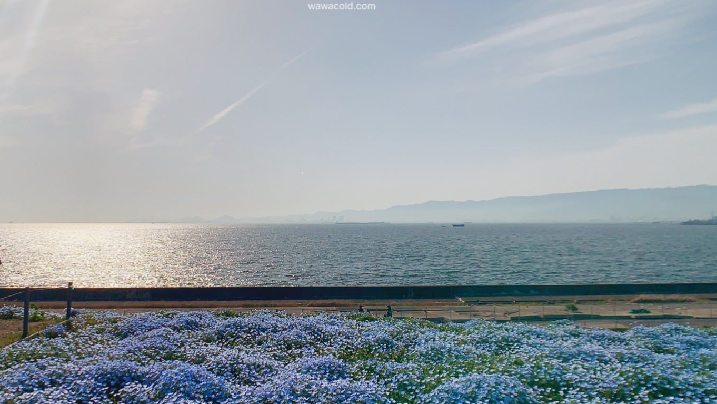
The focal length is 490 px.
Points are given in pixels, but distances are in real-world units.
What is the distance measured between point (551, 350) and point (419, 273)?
47594mm

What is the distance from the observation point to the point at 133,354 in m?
8.84

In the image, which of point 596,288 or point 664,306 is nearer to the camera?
point 664,306

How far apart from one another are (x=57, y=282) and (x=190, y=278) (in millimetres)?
15778

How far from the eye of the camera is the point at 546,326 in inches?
515

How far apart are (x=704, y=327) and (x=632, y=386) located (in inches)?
328

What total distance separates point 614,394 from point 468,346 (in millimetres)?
2892

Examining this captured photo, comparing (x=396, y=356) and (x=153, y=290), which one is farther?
(x=153, y=290)

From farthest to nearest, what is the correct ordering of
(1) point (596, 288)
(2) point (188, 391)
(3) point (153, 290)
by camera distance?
(1) point (596, 288) → (3) point (153, 290) → (2) point (188, 391)

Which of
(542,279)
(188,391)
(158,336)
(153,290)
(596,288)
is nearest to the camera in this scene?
(188,391)

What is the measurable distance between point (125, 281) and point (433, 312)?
5415 centimetres

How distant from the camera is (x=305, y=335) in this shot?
1081 cm

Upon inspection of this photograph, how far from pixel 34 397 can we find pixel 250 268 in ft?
207

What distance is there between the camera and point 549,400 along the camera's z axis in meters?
7.49

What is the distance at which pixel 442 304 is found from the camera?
20.7m

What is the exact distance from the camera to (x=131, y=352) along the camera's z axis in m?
8.93

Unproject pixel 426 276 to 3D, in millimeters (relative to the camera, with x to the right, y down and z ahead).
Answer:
(7074, 8155, 52753)

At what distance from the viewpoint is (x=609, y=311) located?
65.3ft

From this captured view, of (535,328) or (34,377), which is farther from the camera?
(535,328)

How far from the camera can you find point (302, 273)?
58713 millimetres

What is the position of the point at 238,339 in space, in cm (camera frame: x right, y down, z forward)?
(-273, 312, 1054)

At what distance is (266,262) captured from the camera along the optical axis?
74989 mm

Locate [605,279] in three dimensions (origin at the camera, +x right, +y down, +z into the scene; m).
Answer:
(26.31, 8.64, 55.56)
